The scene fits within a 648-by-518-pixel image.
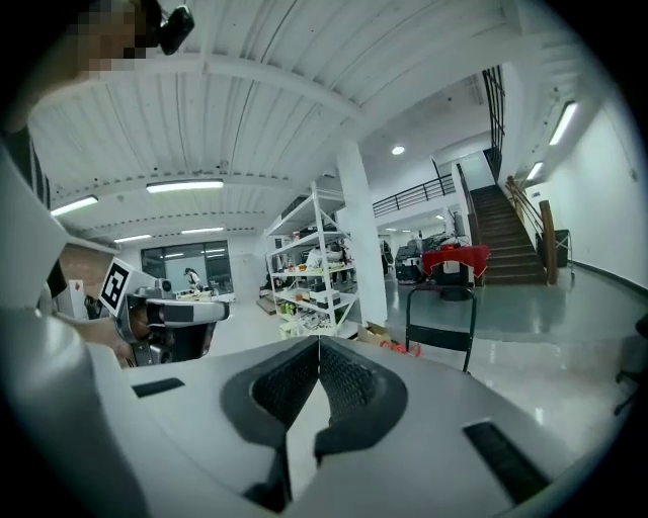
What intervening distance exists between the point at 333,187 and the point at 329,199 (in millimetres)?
5532

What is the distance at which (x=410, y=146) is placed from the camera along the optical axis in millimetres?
4856

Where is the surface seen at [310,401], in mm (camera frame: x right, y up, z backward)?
(-81, -1155, -1012)

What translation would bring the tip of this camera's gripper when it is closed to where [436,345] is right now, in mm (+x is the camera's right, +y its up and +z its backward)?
(854, -548, -760)

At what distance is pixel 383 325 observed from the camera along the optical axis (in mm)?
1711

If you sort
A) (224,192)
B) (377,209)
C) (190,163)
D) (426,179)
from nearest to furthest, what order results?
(190,163) < (224,192) < (426,179) < (377,209)

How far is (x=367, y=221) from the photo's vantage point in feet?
5.545

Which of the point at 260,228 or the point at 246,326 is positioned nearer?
the point at 246,326

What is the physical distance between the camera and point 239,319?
3.466 meters

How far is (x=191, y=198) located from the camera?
262.0cm

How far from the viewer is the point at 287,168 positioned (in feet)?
8.185

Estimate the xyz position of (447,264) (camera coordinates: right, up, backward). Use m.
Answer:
(2.494, -0.034, -2.493)

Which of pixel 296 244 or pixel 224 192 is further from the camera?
pixel 224 192

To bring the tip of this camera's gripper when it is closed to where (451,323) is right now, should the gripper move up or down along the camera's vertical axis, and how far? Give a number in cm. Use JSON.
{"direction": "down", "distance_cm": 61.0}

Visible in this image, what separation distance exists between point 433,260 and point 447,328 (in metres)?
0.995

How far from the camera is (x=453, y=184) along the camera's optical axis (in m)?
4.859

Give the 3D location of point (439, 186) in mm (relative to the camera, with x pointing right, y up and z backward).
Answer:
(5243, 3342, -5256)

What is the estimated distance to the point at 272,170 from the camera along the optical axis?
246.8cm

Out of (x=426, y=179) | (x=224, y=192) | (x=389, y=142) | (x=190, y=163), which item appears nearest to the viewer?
(x=190, y=163)

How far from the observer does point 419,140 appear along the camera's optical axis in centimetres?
442.5

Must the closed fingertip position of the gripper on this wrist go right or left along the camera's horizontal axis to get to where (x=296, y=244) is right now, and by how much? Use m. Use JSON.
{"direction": "left", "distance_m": 0.316}

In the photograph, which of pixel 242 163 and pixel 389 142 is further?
pixel 389 142

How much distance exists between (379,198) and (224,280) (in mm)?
8562

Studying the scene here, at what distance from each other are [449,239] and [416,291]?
1.226 meters

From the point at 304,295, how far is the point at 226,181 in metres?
2.360

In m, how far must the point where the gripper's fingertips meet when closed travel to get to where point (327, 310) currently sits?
1.581

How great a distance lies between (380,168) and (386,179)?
2.218ft
